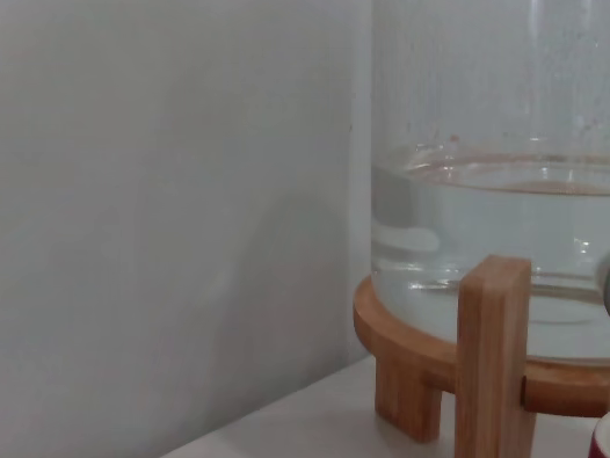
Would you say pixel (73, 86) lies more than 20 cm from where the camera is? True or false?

True

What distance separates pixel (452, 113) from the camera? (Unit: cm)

26.8 cm

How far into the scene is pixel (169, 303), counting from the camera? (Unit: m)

0.361 m

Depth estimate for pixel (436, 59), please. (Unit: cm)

27.0 cm

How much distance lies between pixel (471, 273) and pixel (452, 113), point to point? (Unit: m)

0.076 m

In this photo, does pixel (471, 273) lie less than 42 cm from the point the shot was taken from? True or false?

True

